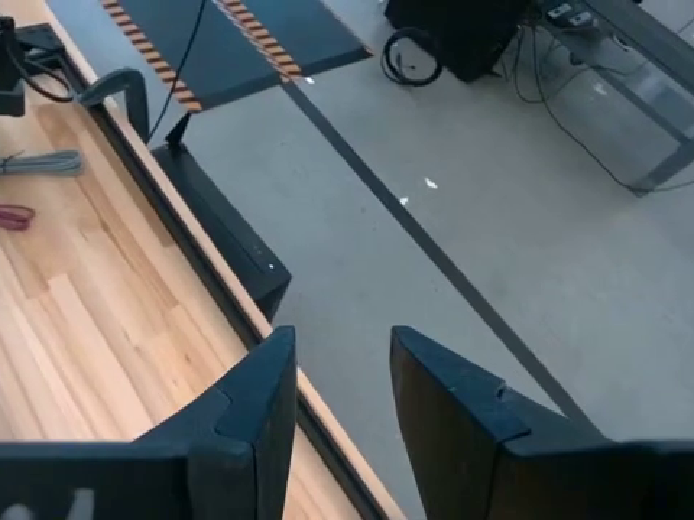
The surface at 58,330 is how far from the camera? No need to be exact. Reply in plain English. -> The surface at 58,330 is at a depth of 50 cm.
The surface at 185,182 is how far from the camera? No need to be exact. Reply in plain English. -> The surface at 185,182 is at a depth of 107 cm.
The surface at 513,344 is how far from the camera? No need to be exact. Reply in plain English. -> The surface at 513,344 is at a depth of 175 cm.
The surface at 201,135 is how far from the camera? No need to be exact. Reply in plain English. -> The surface at 201,135 is at a depth of 179 cm.
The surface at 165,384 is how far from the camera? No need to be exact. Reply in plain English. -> The surface at 165,384 is at a depth of 51 cm.
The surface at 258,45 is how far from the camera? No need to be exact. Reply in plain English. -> The surface at 258,45 is at a depth of 215 cm.
